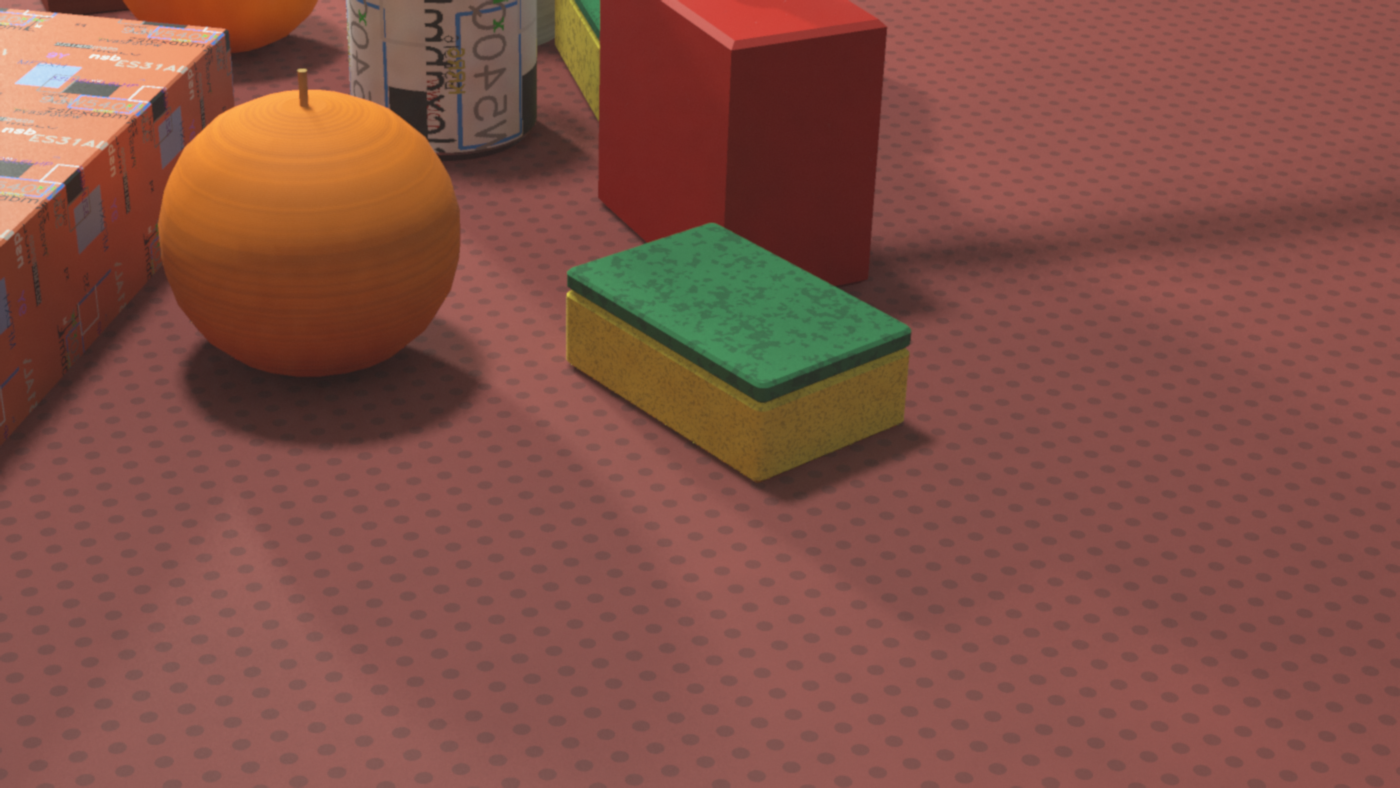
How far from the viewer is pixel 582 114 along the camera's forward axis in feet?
2.68

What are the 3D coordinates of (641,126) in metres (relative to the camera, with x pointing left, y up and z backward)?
(0.019, 0.085, -0.705)

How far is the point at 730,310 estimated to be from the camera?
615mm

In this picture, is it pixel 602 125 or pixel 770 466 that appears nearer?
pixel 770 466

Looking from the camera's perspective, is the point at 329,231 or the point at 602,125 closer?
the point at 329,231

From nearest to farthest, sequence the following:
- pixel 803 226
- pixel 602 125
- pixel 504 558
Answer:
pixel 504 558, pixel 803 226, pixel 602 125

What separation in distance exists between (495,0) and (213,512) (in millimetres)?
247

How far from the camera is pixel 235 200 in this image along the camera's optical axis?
0.59m

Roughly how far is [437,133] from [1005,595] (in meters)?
0.30

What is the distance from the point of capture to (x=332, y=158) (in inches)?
23.48

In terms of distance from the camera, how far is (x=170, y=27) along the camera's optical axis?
2.394 ft

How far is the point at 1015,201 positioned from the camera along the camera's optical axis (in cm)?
76.2

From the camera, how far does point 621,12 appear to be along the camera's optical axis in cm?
70.2

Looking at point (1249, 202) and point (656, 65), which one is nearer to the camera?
point (656, 65)

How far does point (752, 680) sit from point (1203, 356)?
21.8 centimetres

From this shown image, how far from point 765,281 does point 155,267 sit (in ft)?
0.65

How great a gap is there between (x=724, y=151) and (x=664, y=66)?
42 mm

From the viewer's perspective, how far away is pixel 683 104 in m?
0.67

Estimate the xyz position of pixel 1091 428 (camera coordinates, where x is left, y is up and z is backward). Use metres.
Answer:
(-0.110, -0.010, -0.627)

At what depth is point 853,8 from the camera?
2.190 feet

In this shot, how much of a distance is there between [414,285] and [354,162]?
38 millimetres

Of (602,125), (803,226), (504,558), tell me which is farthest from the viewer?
(602,125)

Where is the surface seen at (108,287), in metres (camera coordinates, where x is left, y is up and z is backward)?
(0.175, 0.031, -0.657)
